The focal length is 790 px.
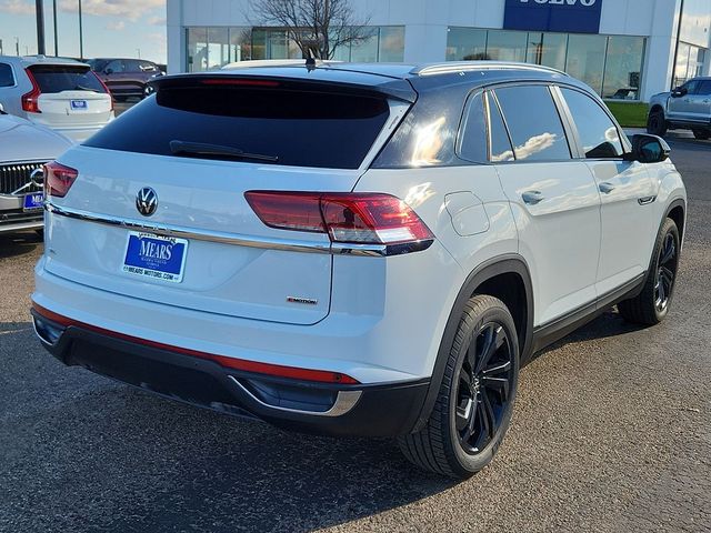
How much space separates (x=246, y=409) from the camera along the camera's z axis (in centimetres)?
290

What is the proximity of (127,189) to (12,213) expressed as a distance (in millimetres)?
4159

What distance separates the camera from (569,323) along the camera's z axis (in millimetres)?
4246

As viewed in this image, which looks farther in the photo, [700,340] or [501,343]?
[700,340]

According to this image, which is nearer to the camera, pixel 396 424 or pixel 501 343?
pixel 396 424

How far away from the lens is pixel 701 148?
22.7 meters

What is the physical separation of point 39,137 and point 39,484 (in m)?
4.79

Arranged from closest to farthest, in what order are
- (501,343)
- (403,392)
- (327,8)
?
(403,392), (501,343), (327,8)

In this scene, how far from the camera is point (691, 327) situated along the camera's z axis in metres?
5.83

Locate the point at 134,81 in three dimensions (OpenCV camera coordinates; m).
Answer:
(-9.60, -8.05, 34.53)

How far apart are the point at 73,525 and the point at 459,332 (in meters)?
1.63

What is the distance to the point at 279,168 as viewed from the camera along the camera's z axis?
288cm

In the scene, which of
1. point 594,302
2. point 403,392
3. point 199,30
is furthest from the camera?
point 199,30

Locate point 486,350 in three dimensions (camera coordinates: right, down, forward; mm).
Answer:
(562, 361, 3416)

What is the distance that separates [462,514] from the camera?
3139 millimetres

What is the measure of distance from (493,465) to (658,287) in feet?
9.08

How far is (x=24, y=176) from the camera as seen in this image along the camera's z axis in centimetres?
685

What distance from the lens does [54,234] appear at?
135 inches

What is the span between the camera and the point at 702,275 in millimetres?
7488

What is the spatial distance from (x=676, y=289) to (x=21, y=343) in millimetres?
5319

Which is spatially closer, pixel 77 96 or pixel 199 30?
pixel 77 96

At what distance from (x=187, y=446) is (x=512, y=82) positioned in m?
2.34

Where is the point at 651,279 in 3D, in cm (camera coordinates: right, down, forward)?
(204, 9, 547)
